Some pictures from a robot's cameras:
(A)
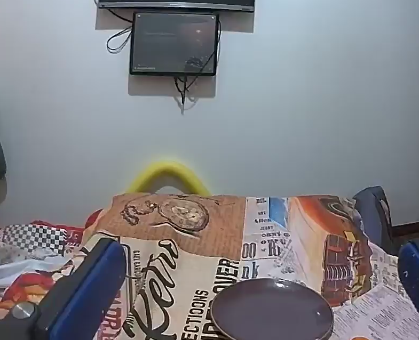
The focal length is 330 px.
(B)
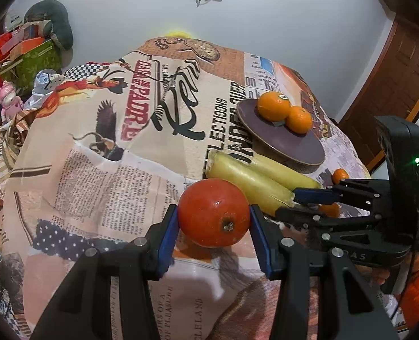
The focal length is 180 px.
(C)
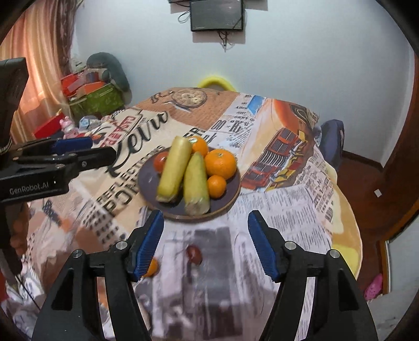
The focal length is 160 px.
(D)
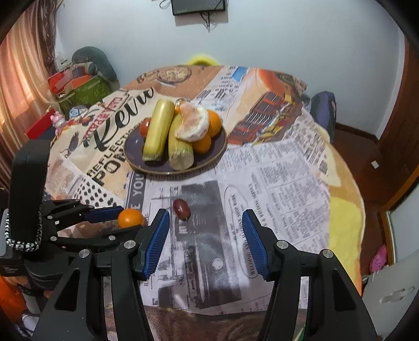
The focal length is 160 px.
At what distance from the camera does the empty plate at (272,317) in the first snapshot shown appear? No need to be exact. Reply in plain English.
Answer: The camera is 19 in from the empty plate at (272,317) in the first snapshot shown.
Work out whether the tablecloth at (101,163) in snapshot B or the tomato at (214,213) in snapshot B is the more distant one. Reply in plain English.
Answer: I think the tablecloth.
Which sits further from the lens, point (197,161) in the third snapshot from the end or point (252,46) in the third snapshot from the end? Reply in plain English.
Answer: That would be point (252,46) in the third snapshot from the end.
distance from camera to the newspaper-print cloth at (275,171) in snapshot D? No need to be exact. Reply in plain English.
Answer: The depth is 10 in.
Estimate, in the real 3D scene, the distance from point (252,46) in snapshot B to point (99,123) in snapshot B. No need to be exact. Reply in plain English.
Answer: Looks like 55 in.
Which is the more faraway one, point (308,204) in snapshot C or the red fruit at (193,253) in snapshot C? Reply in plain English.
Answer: Point (308,204) in snapshot C.
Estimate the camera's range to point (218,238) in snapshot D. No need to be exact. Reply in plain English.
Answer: Roughly 7 in from the viewpoint.
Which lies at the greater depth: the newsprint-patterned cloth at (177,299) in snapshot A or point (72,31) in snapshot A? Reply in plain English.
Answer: Farther: point (72,31) in snapshot A
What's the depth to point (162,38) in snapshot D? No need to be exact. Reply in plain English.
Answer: It's about 38 in away.
